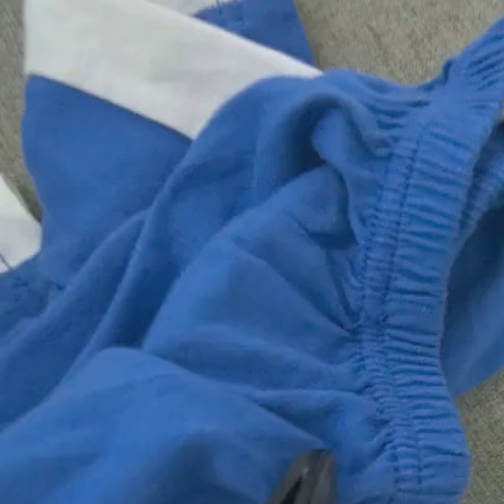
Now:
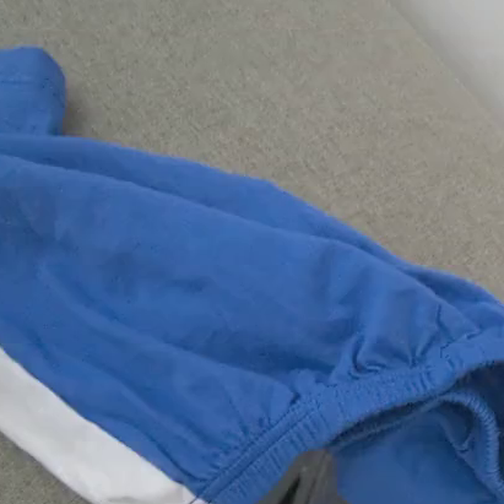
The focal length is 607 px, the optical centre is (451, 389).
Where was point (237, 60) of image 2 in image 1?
out of view
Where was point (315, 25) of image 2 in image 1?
out of view
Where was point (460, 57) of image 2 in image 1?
out of view
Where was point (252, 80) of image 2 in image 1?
out of view
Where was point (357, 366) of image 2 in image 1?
moved
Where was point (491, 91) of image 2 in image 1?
out of view
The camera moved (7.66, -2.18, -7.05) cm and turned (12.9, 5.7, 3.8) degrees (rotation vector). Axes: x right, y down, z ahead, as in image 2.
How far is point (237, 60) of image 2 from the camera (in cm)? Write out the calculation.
In image 1: out of view, so can't triangulate
Depth: about 33.0 cm
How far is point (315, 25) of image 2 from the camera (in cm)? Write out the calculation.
In image 1: out of view, so can't triangulate
Depth: about 35.8 cm
